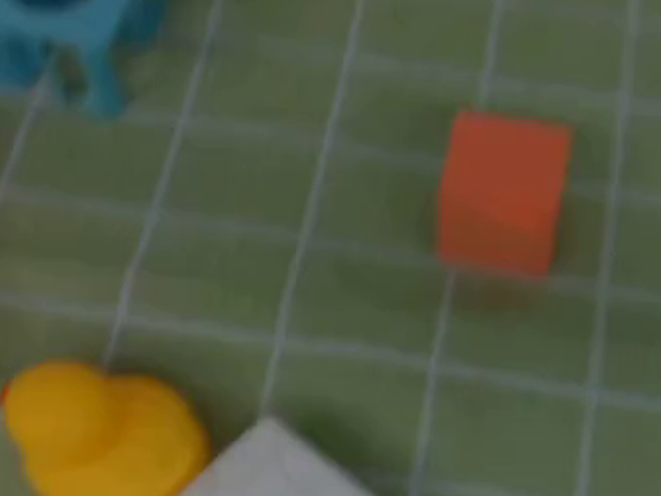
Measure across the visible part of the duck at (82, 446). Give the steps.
Physical span ≈ 4.7 cm
Edges: (32, 487), (163, 382)
Span in pixels = √((163 − 32)² + (487 − 382)²) = 168 px
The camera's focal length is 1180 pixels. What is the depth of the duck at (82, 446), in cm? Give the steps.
Depth = focal length × physical span ÷ span in pixels = 1180 × 4.7 ÷ 168 = 33.0 cm
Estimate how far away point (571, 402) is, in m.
0.381
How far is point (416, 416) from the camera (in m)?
0.374
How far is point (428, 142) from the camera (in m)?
0.427
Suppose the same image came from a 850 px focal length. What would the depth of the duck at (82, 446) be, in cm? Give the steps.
Depth = focal length × physical span ÷ span in pixels = 850 × 4.7 ÷ 168 = 23.8 cm
